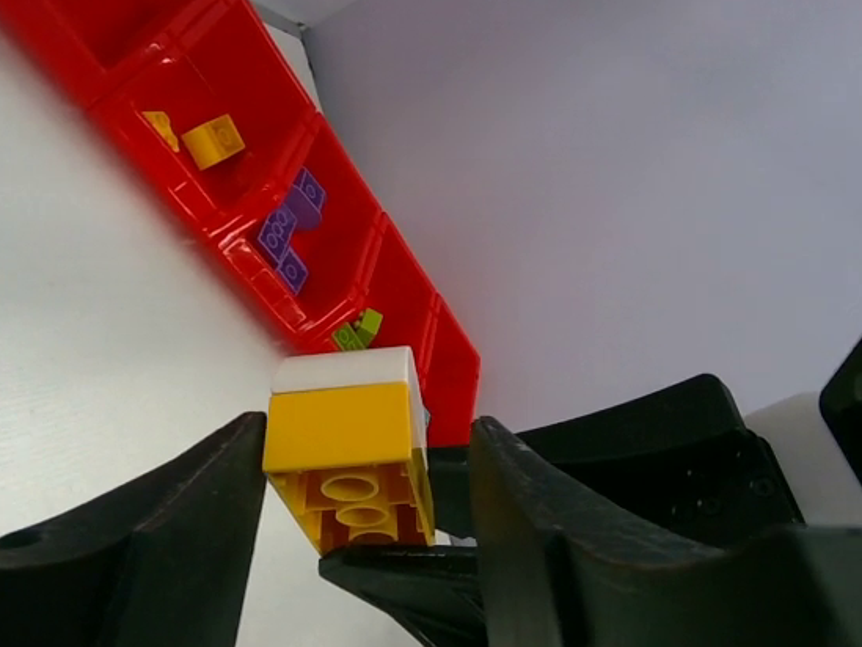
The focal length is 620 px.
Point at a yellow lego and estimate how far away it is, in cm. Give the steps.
Position in the image: (214, 142)
Edges: (204, 123), (222, 160)
Apparent span = sqrt((222 - 204)**2 + (160 - 123)**2) = 41 px
Real span ~ 3.2 cm
Distance = focal length * real span / apparent span = 620 * 3.2 / 41 = 48.4 cm
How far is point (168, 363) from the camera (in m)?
0.445
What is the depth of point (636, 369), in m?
0.687
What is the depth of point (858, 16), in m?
0.548
